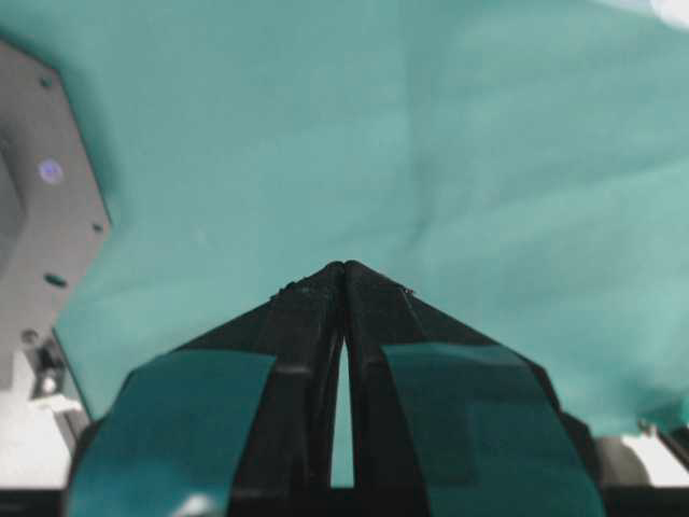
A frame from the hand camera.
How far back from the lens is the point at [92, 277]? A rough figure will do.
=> 409 mm.
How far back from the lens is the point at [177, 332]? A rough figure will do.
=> 149 mm.
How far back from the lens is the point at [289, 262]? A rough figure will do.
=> 435 mm.
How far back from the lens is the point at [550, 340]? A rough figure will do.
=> 118 mm.
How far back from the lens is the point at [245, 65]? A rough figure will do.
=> 374 mm.
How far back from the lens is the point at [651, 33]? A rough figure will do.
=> 424 mm.
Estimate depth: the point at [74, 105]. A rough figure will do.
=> 361 mm.
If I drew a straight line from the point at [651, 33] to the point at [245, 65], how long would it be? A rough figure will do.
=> 253 mm.
